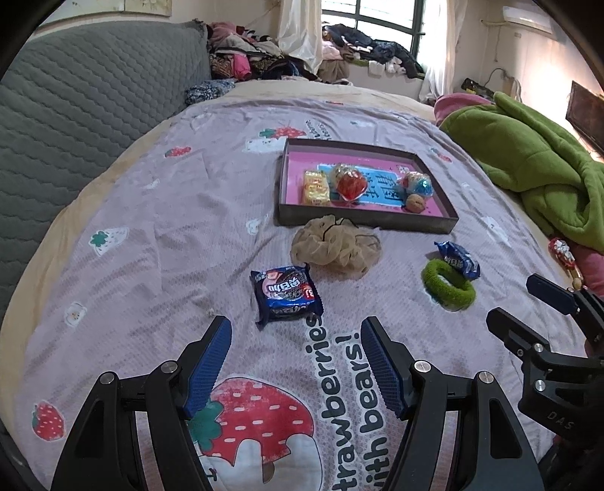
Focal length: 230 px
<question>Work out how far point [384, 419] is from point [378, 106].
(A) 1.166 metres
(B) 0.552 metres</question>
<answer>(A) 1.166 metres</answer>
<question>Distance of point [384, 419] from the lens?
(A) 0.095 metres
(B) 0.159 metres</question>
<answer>(B) 0.159 metres</answer>
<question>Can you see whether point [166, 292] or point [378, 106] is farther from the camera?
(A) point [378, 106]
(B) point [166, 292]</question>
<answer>(A) point [378, 106]</answer>
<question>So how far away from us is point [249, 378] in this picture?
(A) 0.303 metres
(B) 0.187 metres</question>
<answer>(B) 0.187 metres</answer>
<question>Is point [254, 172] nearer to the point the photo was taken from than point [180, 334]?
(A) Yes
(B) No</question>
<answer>(B) No</answer>
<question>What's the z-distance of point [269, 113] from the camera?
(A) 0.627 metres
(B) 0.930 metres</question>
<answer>(A) 0.627 metres</answer>
